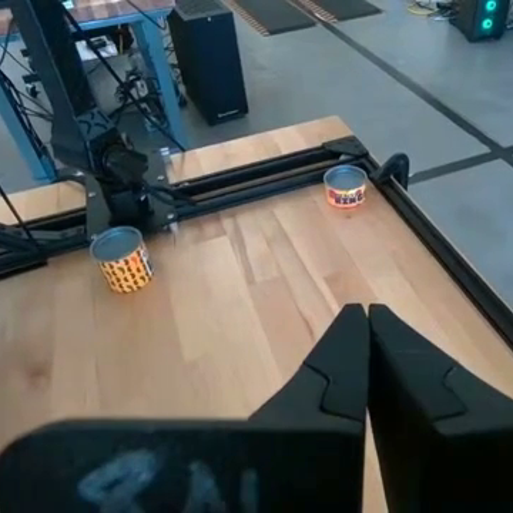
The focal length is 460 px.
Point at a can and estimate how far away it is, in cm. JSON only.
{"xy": [118, 250], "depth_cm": 57.3}
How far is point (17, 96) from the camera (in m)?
1.63
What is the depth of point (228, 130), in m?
2.61
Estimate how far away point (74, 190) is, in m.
0.76
